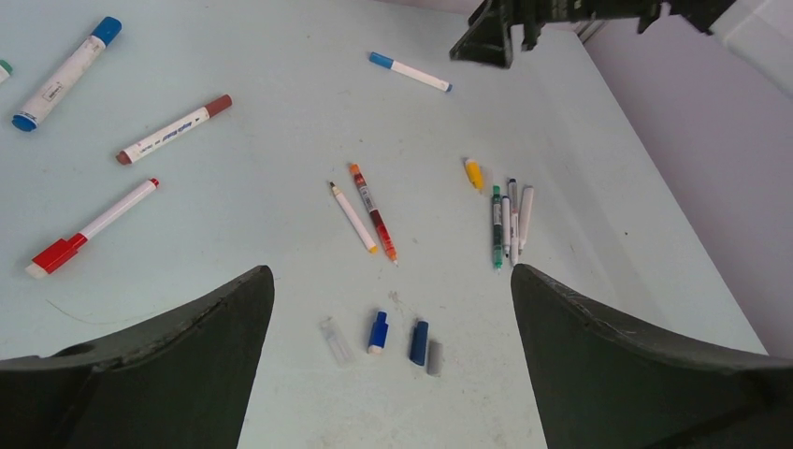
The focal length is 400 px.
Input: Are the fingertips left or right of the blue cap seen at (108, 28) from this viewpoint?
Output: right
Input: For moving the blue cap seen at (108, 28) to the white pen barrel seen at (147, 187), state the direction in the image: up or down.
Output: down
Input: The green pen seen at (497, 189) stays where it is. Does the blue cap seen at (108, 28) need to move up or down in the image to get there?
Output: down
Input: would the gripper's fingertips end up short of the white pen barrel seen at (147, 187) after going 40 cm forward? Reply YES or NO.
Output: NO
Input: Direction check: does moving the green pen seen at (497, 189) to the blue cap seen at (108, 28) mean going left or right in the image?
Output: left
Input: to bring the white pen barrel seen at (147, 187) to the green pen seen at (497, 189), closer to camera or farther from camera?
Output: farther
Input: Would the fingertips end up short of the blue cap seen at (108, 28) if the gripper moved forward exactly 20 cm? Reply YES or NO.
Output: YES
